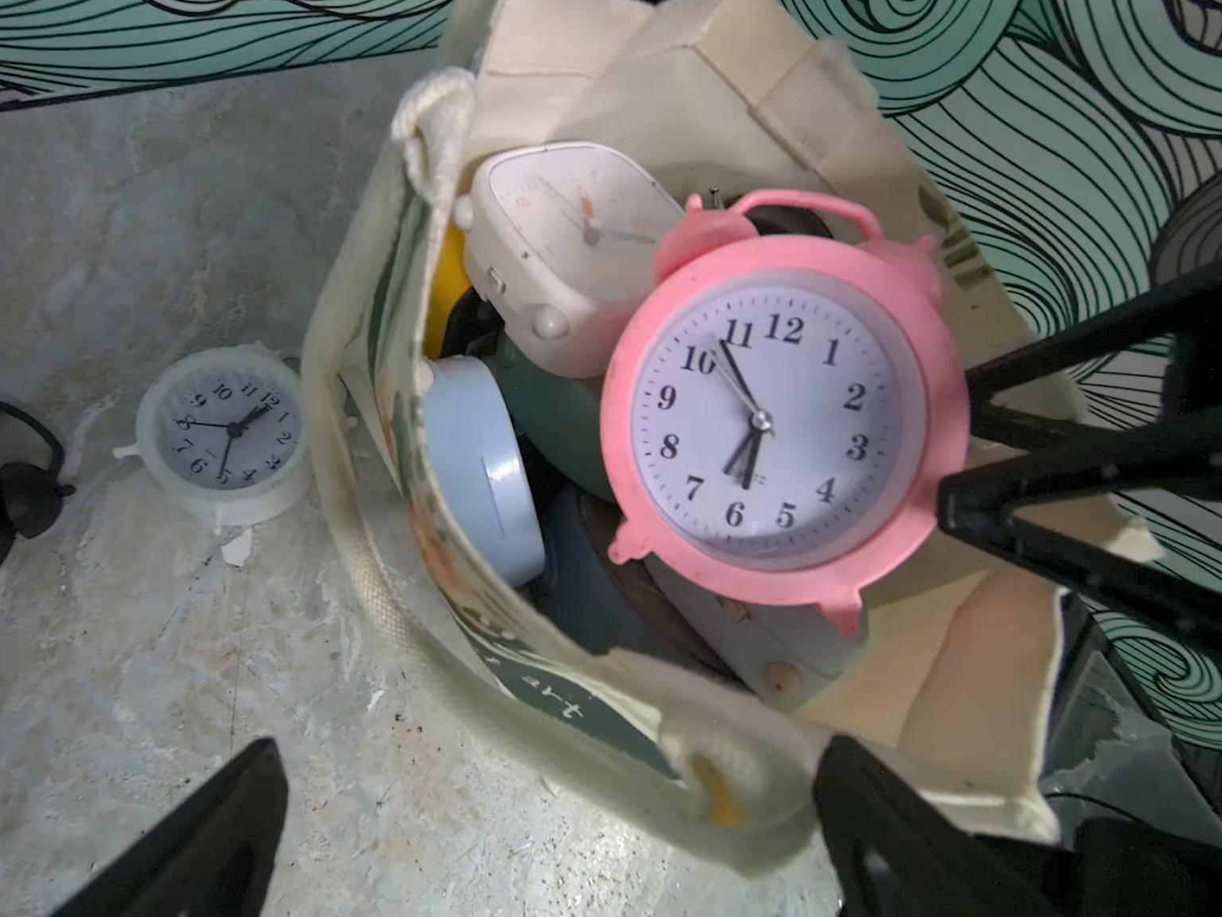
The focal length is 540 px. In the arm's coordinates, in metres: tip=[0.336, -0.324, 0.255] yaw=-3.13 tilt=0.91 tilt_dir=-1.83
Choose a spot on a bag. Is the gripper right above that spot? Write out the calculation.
Bag: pixel (700, 84)
Going straight down, the gripper lands at: (403, 708)
Gap right in the picture ~ 0.077 m
Gap up in the picture ~ 0.228 m
Picture right, in the arm's axes = (cos(yaw), sin(yaw)) = (cos(-3.13), sin(-3.13)) = (-1.000, -0.012)
Picture up, in the arm's axes = (-sin(yaw), cos(yaw)) = (0.012, -1.000)
Move = gap right * picture right + gap up * picture up = 0.077 * (-1.000, -0.012) + 0.228 * (0.012, -1.000) = (-0.074, -0.229) m
New position = tip + move = (0.336, -0.324) + (-0.074, -0.229) = (0.262, -0.553) m
Length of the move = sqrt((-0.074)**2 + (-0.229)**2) = 0.241 m
Lined up (within 0.02 m)? 0.241 >= 0.02, so no
